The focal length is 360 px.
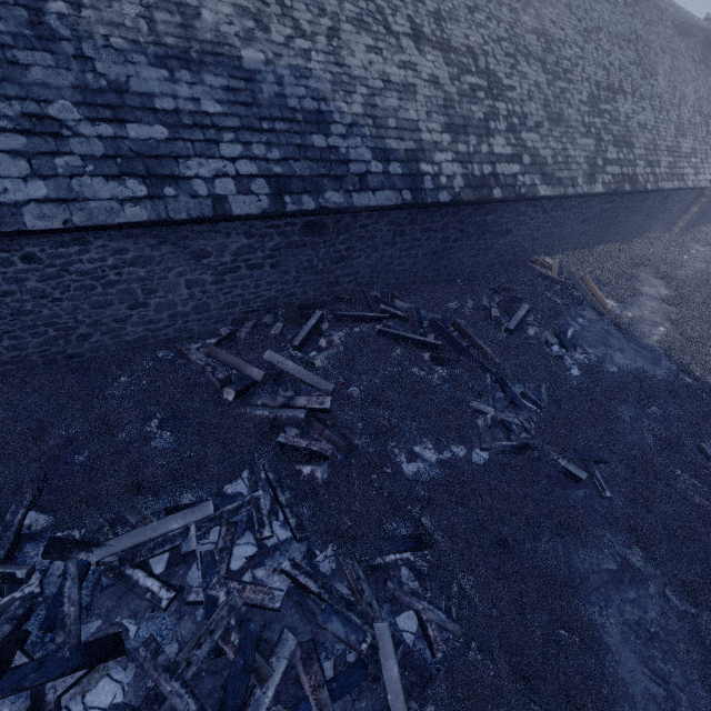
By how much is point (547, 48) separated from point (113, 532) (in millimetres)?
17047

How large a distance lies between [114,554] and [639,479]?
28.7 ft

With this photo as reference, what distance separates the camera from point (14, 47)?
463cm

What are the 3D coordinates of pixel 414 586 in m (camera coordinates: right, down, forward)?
(0.81, 3.16, 4.87)

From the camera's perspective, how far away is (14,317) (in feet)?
17.5

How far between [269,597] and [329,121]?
8.05m

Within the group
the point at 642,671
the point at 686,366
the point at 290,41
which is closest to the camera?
the point at 642,671

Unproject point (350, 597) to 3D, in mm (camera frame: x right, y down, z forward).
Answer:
(-67, 3215, 4730)

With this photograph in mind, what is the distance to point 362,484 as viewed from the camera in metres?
5.62

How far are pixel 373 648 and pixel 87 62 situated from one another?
28.7ft

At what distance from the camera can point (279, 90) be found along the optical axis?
6.48 m

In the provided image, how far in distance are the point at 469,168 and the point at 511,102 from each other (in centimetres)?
322

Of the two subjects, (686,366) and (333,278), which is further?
(686,366)

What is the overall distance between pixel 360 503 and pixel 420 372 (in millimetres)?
3304

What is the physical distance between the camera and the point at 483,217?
32.8ft

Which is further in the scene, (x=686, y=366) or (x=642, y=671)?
(x=686, y=366)

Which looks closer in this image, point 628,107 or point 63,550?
point 63,550

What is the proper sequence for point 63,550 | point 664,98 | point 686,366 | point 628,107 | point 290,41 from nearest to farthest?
point 63,550, point 290,41, point 686,366, point 628,107, point 664,98

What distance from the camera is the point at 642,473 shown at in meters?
7.16

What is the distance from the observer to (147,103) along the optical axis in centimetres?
537

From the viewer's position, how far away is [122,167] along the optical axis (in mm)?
5156

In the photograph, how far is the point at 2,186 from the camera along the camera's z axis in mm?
4477

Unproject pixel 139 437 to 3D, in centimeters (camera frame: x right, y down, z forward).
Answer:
(-335, 126, 550)
